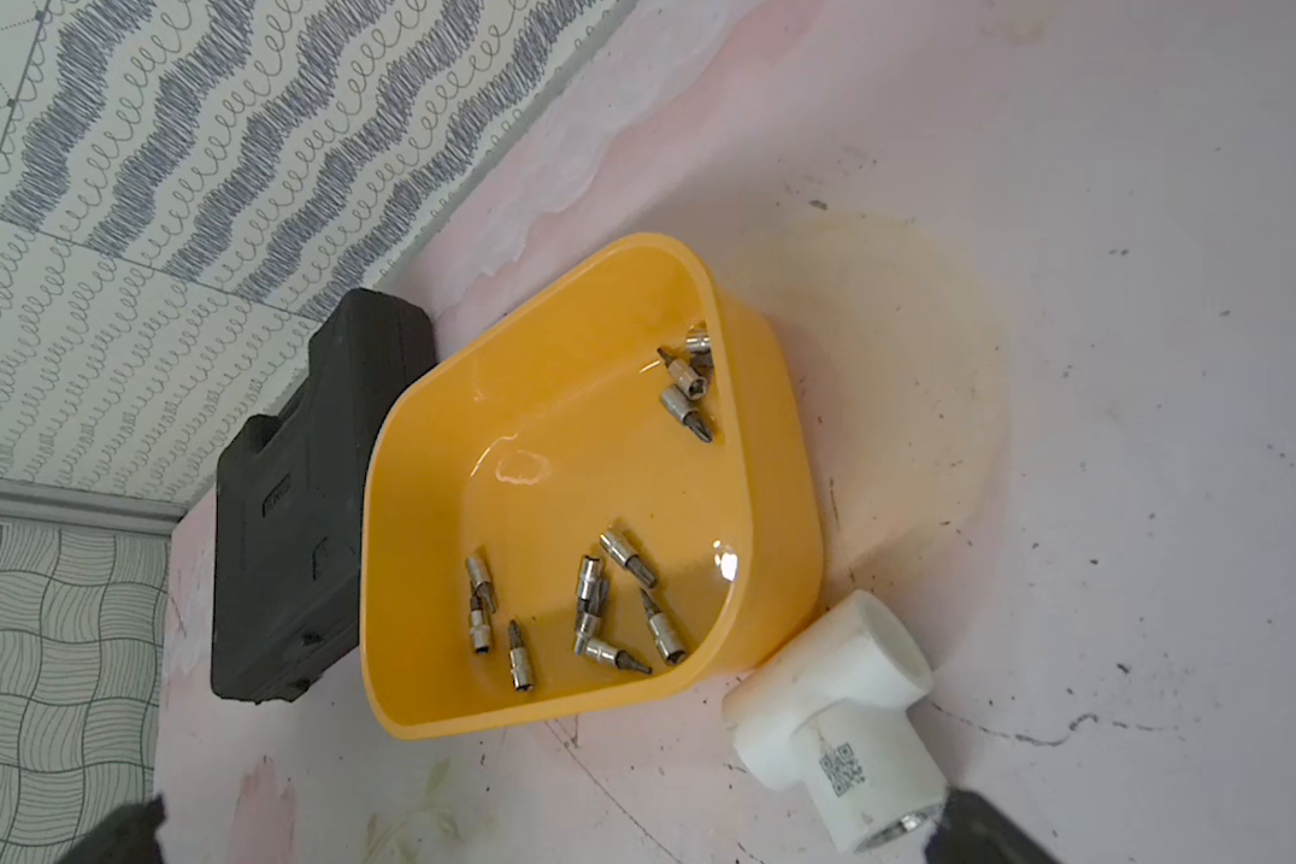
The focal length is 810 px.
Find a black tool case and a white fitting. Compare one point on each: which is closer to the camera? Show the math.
Black tool case: pixel (294, 466), depth ~ 53.4 cm
White fitting: pixel (816, 717), depth ~ 25.0 cm
Depths: 25.0 < 53.4
Closer to the camera: white fitting
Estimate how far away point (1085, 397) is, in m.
0.24
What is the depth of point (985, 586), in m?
0.26
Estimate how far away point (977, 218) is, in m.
0.28
